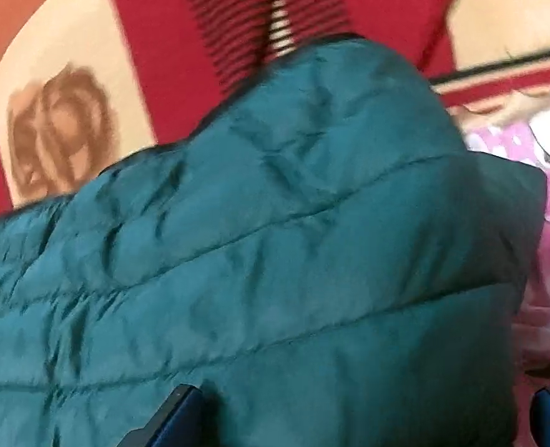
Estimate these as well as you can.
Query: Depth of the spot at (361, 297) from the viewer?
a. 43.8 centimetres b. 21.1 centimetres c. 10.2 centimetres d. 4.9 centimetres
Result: c
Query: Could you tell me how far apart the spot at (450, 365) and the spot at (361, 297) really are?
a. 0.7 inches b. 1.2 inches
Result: b
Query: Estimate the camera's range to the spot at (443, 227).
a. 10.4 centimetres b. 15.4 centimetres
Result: a
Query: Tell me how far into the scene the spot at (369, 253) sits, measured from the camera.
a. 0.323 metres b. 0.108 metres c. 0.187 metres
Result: b
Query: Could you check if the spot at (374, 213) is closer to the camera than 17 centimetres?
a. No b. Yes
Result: b
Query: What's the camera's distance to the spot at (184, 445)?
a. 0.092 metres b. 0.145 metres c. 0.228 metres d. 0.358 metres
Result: a
